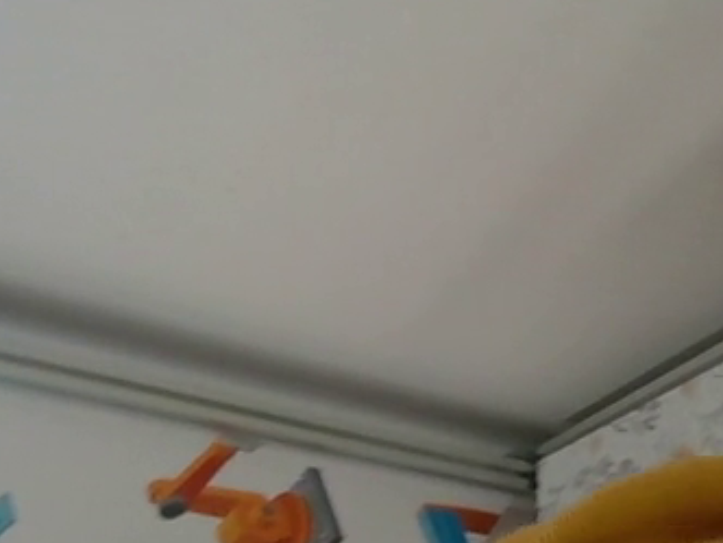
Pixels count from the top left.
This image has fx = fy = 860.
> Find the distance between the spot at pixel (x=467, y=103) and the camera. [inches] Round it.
20 in, roughly.
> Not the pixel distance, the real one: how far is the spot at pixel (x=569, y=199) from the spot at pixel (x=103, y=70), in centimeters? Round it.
They're about 30 cm apart.
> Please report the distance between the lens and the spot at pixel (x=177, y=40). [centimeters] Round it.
Estimated at 50 cm.
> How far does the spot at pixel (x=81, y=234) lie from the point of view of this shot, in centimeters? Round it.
The camera is 72 cm from the spot at pixel (x=81, y=234).
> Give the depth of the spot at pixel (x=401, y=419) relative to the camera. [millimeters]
Depth: 894 mm.
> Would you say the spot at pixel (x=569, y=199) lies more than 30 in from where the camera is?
no
